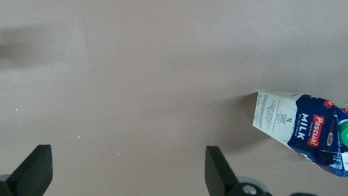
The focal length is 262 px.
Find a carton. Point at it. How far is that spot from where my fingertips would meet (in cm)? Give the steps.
Where the fingertips would meet: pixel (128, 161), depth ≈ 16.4 cm
Carton: pixel (311, 125), depth ≈ 37.0 cm
Forward = object depth - fingertip depth = 37.0 - 16.4 = 20.6 cm
Right of the fingertips ≈ 24.8 cm
Down from the fingertips ≈ 2.7 cm
Straight-line distance = √(forward² + right² + down²) = √(20.6² + 24.8² + 2.7²) = 32.4 cm
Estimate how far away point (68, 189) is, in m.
0.51
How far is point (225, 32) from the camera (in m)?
0.51
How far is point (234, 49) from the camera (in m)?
0.51
